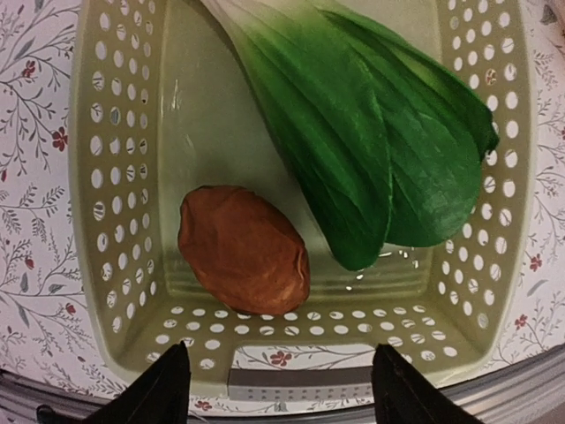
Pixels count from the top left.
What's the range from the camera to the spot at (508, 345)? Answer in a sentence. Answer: In this image, the depth of the spot at (508, 345) is roughly 8.7 inches.
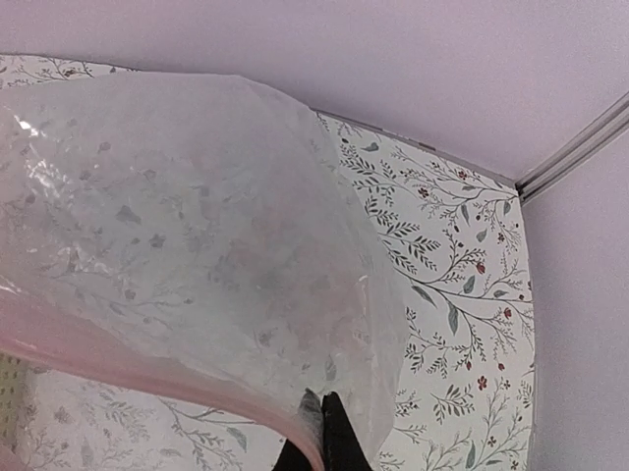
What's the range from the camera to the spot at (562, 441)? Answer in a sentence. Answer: In this image, the depth of the spot at (562, 441) is roughly 12.2 inches.
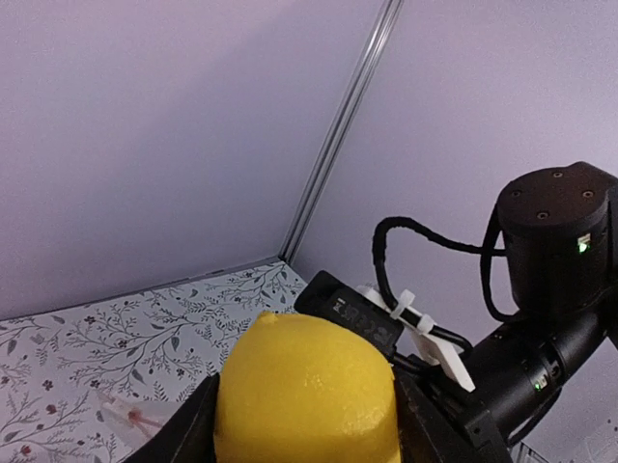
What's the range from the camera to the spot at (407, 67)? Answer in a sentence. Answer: In this image, the depth of the spot at (407, 67) is roughly 24.6 inches.
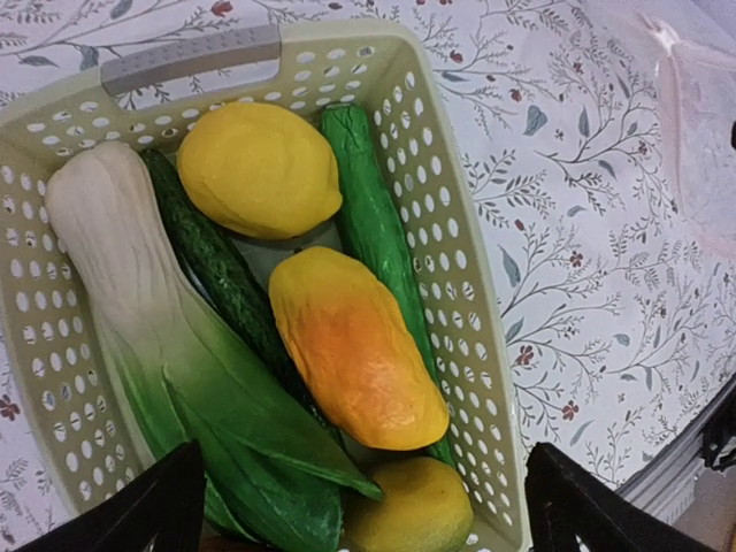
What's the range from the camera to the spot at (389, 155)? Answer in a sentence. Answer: In this image, the depth of the spot at (389, 155) is roughly 8.4 inches.
